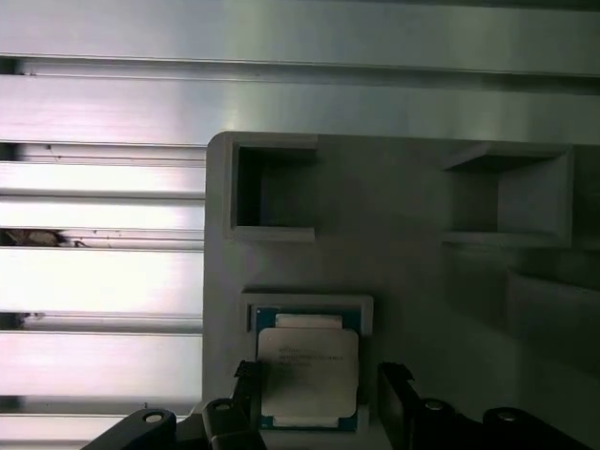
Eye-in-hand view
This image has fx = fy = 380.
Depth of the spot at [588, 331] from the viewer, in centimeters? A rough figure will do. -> around 13 centimeters
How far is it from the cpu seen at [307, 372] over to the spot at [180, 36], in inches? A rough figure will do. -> around 6 inches
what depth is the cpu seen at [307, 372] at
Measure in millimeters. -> around 159 millimeters
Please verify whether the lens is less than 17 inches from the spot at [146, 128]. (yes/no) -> yes
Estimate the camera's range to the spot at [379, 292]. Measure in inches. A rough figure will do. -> around 7 inches
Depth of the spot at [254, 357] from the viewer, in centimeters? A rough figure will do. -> around 17 centimeters
